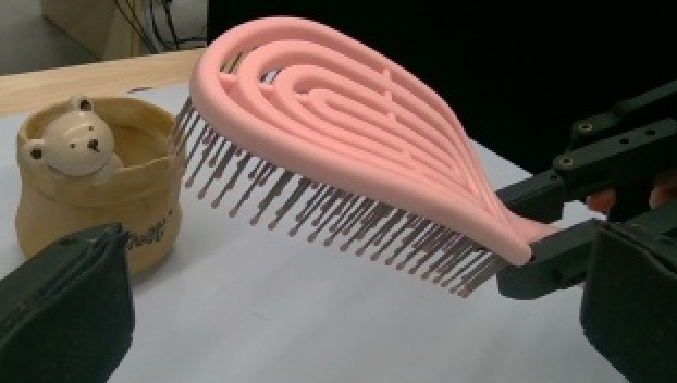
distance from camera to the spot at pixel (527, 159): 1213 millimeters
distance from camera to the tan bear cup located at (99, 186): 203 millimeters
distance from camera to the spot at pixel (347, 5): 1387 millimeters
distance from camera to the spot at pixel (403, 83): 164 millimeters
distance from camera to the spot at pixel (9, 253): 244 millimeters
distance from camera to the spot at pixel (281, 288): 286 millimeters
